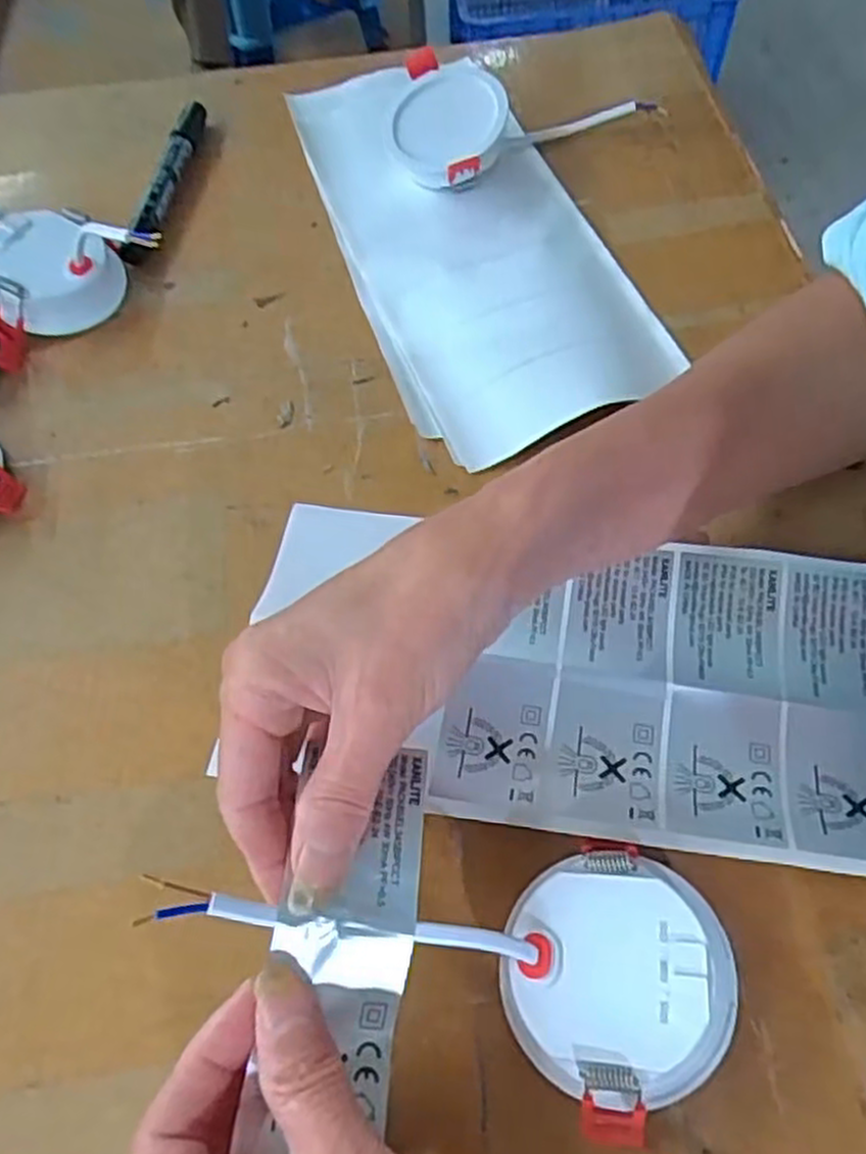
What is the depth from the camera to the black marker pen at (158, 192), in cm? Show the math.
Opposite edges: (201, 103), (128, 264)
Physical size across the view: about 10.5 cm
Size in the image = sqrt((201 - 128)^2 + (264 - 103)^2) = 177 px
Focal length: about 800 px
Distance = focal length * physical size / size in the image = 800 * 10.5 / 177 = 47.5 cm
